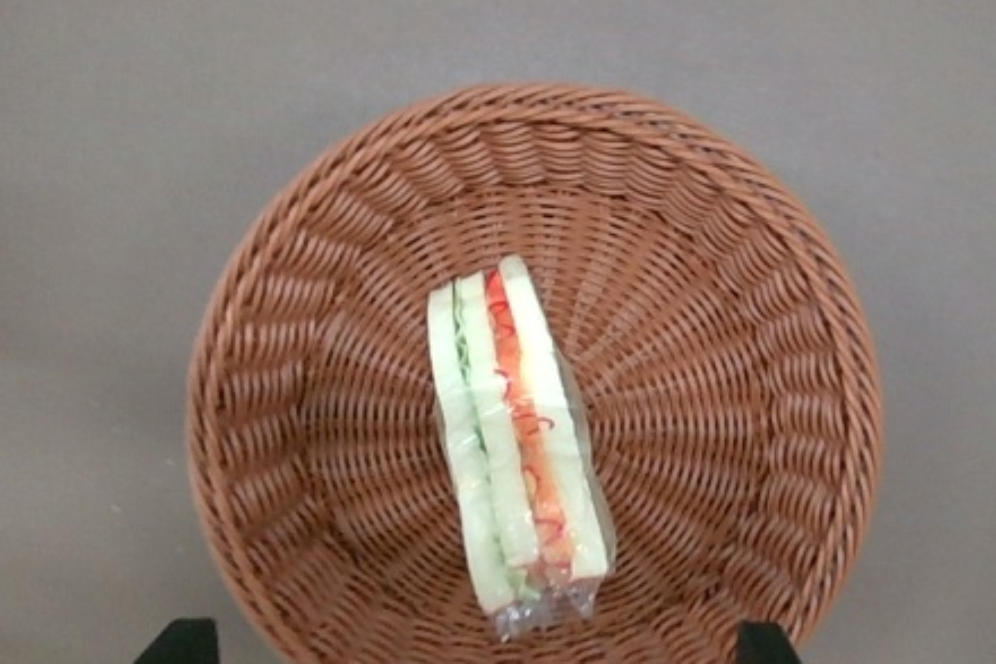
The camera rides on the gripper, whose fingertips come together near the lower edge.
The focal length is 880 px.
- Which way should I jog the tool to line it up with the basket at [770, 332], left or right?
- right
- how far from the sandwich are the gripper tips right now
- 160 mm
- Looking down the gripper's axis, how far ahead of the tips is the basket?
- 239 mm
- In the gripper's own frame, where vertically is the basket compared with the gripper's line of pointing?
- 23 mm up
